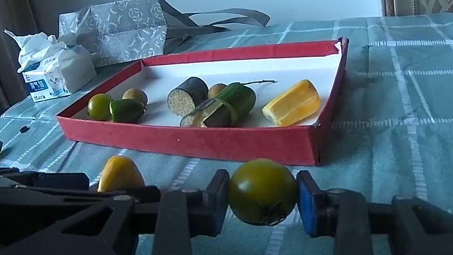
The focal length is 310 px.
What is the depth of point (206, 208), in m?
0.092
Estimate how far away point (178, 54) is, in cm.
45.0
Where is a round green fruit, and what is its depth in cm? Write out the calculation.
Pixel: (261, 191)
Endpoints: (262, 158), (262, 225)
Apparent size = 225 − 158 = 67 px
Real size ≈ 2.8 cm
Depth = focal length × real size ÷ apparent size = 310 × 2.8 ÷ 67 = 13.0 cm
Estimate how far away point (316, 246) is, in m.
0.161
